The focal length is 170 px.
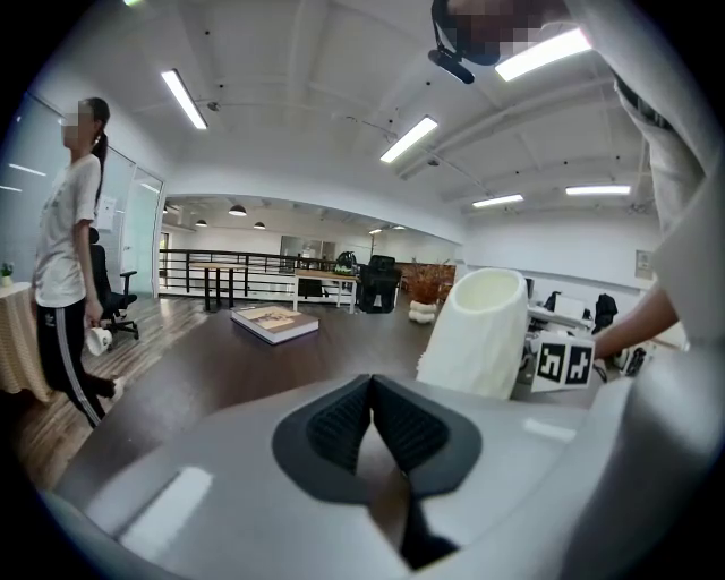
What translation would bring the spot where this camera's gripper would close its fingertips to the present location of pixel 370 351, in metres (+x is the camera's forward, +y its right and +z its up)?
(0.284, 0.002, -0.096)

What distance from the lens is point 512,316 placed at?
80 millimetres

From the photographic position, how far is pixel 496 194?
3.408m

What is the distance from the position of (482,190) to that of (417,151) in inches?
76.47

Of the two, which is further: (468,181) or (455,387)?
(468,181)

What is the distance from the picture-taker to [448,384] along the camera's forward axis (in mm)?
93

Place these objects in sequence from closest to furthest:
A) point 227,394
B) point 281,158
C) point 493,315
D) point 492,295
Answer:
point 493,315, point 492,295, point 227,394, point 281,158

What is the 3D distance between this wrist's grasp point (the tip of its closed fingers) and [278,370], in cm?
25.0

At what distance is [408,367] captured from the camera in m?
0.340

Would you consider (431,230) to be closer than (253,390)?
No

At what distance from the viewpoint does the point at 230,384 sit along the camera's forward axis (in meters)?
0.204

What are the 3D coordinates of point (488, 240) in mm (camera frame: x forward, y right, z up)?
(4243, 3543, 1418)

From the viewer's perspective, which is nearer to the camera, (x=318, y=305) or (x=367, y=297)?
(x=367, y=297)

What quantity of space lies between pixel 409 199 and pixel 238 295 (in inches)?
175.99

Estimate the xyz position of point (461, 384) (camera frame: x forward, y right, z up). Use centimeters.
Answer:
(8.8, 5.7, -5.8)

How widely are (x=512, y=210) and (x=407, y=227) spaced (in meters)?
2.947

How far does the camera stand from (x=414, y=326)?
2.029ft

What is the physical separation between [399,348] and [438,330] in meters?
0.345

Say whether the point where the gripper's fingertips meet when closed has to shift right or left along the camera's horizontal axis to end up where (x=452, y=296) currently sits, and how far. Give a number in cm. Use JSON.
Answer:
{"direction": "right", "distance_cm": 5.3}

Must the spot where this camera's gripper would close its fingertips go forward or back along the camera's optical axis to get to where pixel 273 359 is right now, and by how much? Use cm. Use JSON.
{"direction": "forward", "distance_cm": 18.9}

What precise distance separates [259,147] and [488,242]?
239.65 inches

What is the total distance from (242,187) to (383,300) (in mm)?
3297

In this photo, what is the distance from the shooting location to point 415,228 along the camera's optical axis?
4.129m

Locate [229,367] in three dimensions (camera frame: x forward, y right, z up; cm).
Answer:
(24.1, -24.5, -14.0)

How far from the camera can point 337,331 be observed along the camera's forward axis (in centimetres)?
49.1

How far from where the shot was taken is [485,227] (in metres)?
4.301

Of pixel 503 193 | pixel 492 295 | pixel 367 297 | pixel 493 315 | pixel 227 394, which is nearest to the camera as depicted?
pixel 493 315
